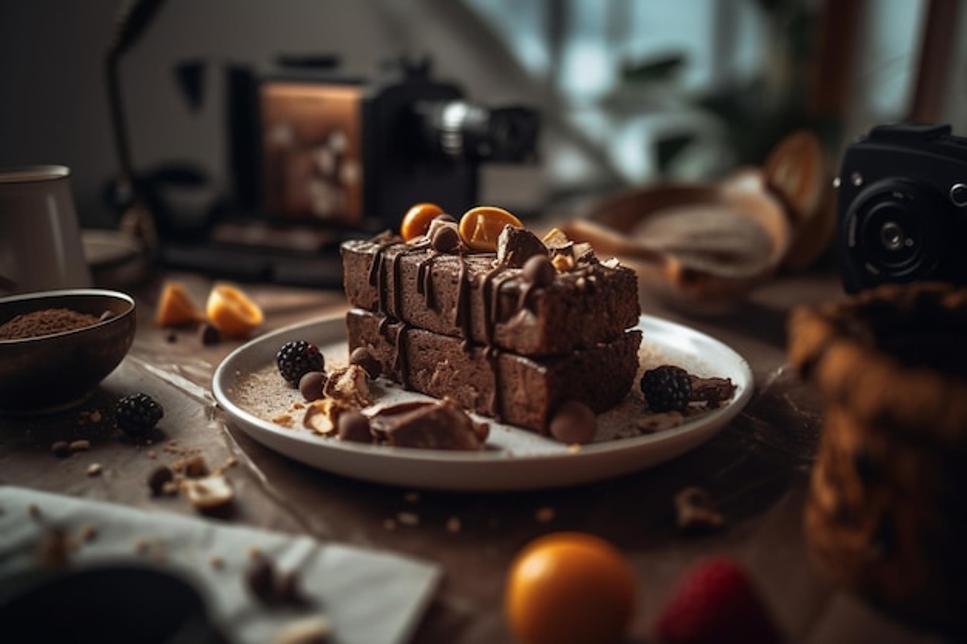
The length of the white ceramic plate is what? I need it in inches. Looks like 8.2 inches.
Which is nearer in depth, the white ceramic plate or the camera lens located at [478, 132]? It's the white ceramic plate.
